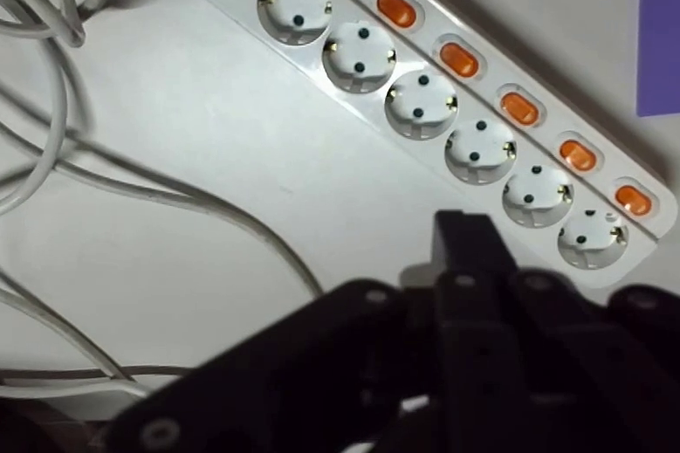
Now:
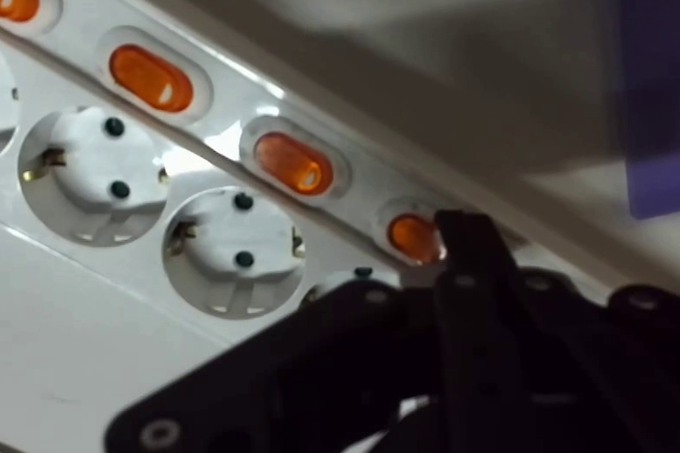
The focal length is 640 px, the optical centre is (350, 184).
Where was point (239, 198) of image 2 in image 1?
[421, 78]
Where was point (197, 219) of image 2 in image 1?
[397, 88]
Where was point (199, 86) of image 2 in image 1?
[419, 15]
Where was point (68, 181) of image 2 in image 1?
[333, 60]
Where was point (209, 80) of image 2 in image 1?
[424, 13]
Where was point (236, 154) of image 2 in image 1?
[430, 52]
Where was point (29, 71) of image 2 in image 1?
[340, 0]
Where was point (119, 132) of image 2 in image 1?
[365, 36]
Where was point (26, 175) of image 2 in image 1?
[322, 53]
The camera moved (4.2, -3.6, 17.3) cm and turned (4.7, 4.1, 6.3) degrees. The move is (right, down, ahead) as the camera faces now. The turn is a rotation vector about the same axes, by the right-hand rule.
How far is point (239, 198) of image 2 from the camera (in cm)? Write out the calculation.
In image 1: (421, 78)
Lens distortion: small
With the camera's turn undone = (421, 78) rotated by (-4.7, -4.1, -6.3) degrees = (365, 127)
Shift in x = 365 - 239 = 126 px
Pixels from centre = 365 - 350 = 15 px
Depth = (focal length × move right - pixels from centre × move ahead) / shift = (640 × 4.2 - 15 × 17.3) / 126 = (2688 - 259.5) / 126 = 2428.5 / 126 = 19.3 cm
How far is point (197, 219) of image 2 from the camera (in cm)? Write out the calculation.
In image 1: (397, 88)
Lens distortion: small
With the camera's turn undone = (397, 88) rotated by (-4.7, -4.1, -6.3) degrees = (343, 139)
Shift in x = 343 - 197 = 146 px
Pixels from centre = 343 - 350 = -7 px
Depth = (focal length × move right - pixels from centre × move ahead) / shift = (640 × 4.2 - (-7) × 17.3) / 146 = (2688 - (-121.1)) / 146 = 2809.1 / 146 = 19.2 cm
